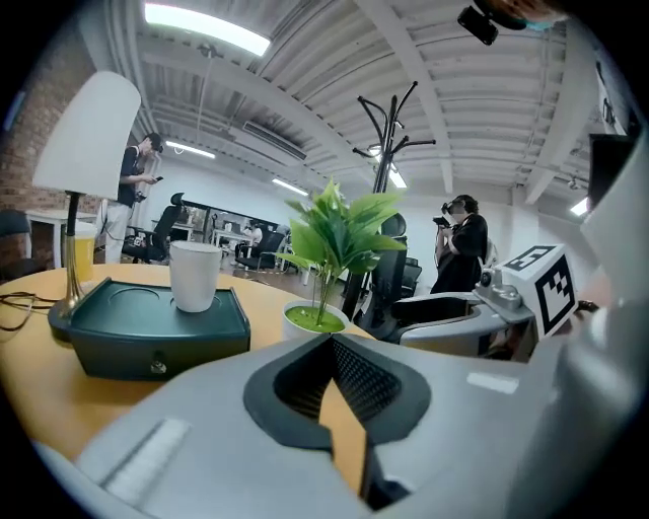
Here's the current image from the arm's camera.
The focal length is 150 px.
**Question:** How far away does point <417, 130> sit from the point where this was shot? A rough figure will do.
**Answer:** It's roughly 6 feet from the lens.

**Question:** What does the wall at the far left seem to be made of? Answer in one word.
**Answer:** Brick

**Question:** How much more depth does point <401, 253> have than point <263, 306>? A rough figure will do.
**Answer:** Point <401, 253> is 1 foot farther back.

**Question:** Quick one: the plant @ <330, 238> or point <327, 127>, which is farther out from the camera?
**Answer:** Point <327, 127> is further away.

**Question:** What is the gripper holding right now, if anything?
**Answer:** The gripper doesn't seem to be holding anything.

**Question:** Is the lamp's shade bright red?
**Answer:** No, it's white.

